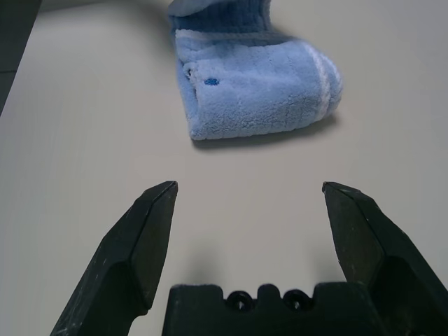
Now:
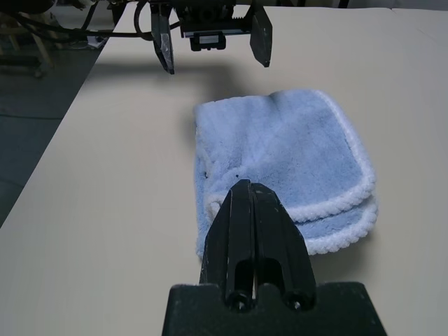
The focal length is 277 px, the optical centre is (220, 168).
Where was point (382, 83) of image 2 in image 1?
out of view
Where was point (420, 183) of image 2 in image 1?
[376, 72]
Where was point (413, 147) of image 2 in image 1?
[372, 41]
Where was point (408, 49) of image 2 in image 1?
out of view
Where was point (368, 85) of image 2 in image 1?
out of view
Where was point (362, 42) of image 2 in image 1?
out of view
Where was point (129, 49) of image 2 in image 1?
out of view
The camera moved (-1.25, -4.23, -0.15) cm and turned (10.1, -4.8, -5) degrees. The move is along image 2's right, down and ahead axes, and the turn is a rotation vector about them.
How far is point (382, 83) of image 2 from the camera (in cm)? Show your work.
Same point in image 1: out of view, so can't triangulate
Depth ≈ 37.4 cm
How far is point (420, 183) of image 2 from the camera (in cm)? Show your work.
Same point in image 1: (376, 72)
Lens distortion: small
With the camera's turn undone = (376, 72) rotated by (-10.1, 4.8, 5) degrees = (407, 135)
Shift in y = 135 − 183 = -48 px
Pixels from centre = 135 − 168 = -33 px
Depth = (focal length × move down − pixels from centre × move ahead) / shift = (277 × (-4.23) − (-33) × (-0.15)) / (-48) = (-1171.71 − 4.95) / (-48) = -1176.66 / (-48) = 24.5 cm
